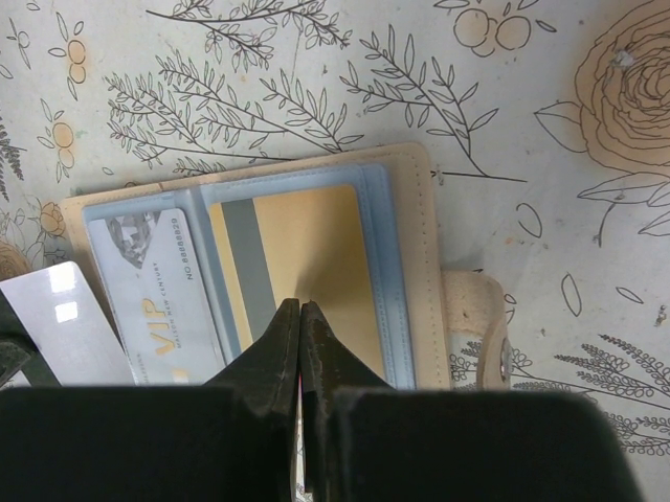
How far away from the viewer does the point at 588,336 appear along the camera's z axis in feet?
0.44

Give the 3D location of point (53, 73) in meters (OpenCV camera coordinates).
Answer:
(-0.118, -0.075, 0.182)

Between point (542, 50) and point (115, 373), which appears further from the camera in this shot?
point (115, 373)

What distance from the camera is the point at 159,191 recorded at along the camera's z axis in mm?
171

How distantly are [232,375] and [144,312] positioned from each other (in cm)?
12.3

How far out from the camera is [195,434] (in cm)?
3.1

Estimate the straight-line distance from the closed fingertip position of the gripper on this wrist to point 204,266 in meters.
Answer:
0.05

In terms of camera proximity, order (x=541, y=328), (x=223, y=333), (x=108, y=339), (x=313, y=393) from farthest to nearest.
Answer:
(x=108, y=339) → (x=223, y=333) → (x=541, y=328) → (x=313, y=393)

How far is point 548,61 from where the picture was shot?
0.12m

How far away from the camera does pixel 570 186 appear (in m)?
0.12

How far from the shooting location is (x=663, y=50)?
0.361ft

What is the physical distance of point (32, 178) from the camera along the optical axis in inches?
8.08

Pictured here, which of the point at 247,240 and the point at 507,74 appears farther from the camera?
the point at 247,240

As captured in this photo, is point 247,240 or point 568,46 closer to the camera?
point 568,46

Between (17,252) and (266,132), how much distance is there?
16.7 centimetres

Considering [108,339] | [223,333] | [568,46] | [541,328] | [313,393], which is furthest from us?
[108,339]

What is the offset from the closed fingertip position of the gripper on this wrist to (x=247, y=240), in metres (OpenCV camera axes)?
(-0.020, -0.024, 0.009)

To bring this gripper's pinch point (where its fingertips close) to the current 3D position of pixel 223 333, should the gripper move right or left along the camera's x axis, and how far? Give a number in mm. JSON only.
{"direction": "left", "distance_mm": 33}

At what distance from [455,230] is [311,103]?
6.0cm

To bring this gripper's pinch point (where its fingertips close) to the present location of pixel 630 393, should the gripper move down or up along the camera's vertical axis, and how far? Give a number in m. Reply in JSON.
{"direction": "down", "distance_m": 0.021}

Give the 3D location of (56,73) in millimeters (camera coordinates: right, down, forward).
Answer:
(-117, -74, 181)

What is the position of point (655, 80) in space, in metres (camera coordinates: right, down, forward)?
(0.076, -0.040, 0.112)

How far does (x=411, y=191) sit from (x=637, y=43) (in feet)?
0.21

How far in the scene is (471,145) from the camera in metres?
0.13

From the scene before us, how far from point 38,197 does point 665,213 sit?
9.60 inches

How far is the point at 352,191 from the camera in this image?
0.460 ft

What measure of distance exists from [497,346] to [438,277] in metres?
0.03
